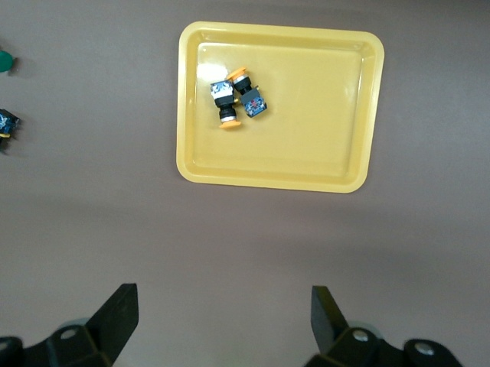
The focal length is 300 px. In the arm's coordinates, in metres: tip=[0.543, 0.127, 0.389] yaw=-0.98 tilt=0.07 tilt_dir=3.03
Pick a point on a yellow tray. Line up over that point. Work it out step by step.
Yellow tray: pixel (317, 76)
Where the gripper would land: (248, 183)
Offset right in the image ~ 0.121 m
Offset up in the image ~ 0.184 m
Image right, in the arm's axes = (cos(yaw), sin(yaw)) = (cos(-0.98), sin(-0.98)) = (0.557, -0.830)
Image up, in the arm's axes = (-sin(yaw), cos(yaw)) = (0.830, 0.557)
Move = offset right * image right + offset up * image up = 0.121 * (0.557, -0.830) + 0.184 * (0.830, 0.557) = (0.220, 0.002) m
Goal = tip + move = (0.543, 0.127) + (0.220, 0.002) = (0.763, 0.129) m
Distance to move = sqrt(0.220**2 + 0.002**2) = 0.220 m
Lined up to begin with (within 0.02 m)? 0.220 >= 0.02, so no
